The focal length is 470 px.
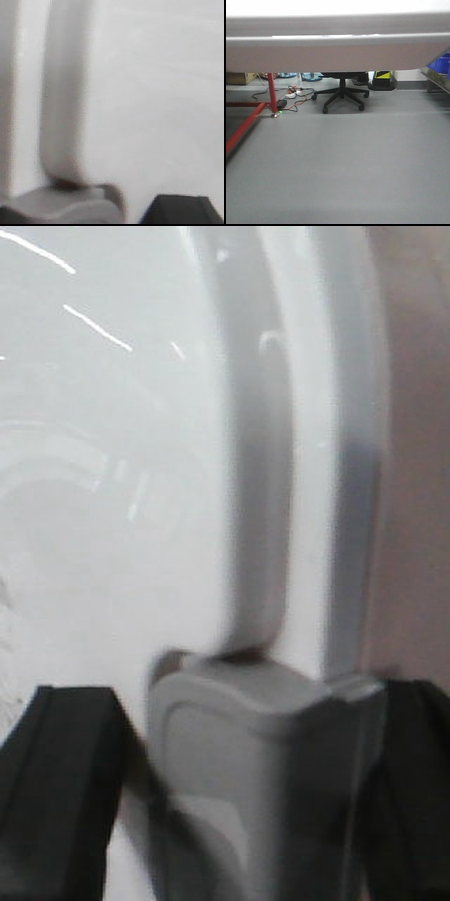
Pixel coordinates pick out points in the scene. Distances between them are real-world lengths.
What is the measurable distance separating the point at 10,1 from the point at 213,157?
0.075 meters

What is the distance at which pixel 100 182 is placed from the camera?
0.322ft

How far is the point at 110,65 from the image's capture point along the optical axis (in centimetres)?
9.1

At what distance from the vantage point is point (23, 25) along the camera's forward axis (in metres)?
0.083

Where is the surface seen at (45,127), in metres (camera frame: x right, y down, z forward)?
(-0.013, 0.003, 0.092)

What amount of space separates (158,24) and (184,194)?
0.050 metres

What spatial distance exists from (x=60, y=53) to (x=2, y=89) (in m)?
0.013

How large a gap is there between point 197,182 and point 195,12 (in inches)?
1.88

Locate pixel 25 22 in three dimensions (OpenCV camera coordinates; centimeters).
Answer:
(-1.5, -1.6, 8.3)

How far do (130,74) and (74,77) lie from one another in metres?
0.014

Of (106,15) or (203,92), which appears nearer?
(106,15)

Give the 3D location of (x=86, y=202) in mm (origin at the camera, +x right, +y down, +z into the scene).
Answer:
(-5, 18, 92)

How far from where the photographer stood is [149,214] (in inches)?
4.43

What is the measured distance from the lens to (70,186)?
9.8 cm

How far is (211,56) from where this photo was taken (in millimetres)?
117

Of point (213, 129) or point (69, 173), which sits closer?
point (69, 173)

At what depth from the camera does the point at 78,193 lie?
0.095 m

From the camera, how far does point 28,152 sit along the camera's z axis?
0.092 m

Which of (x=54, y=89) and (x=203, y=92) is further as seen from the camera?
(x=203, y=92)

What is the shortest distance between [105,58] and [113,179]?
2.7 cm

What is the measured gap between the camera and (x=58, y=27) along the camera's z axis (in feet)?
0.281
